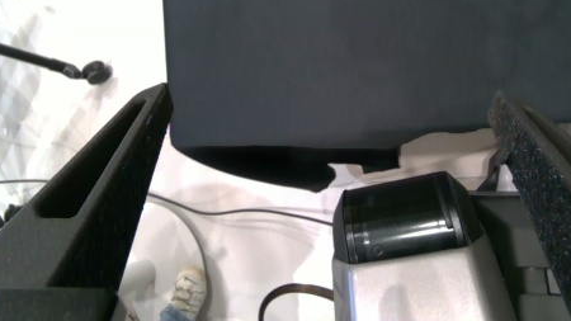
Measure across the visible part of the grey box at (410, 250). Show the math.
Actual size: about 9.1 cm
Endpoints: (334, 250), (494, 252)
Apparent size = sqrt((494 - 334)^2 + (252 - 250)^2) = 160 px
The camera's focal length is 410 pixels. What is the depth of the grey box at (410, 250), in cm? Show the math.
Distance from the camera = focal length * actual size / apparent size = 410 * 9.1 / 160 = 23.3 cm
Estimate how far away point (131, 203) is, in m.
0.096
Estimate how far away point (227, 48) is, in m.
0.427
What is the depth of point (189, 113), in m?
0.442
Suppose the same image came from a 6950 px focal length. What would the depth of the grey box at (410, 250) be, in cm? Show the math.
Distance from the camera = focal length * actual size / apparent size = 6950 * 9.1 / 160 = 395.3 cm
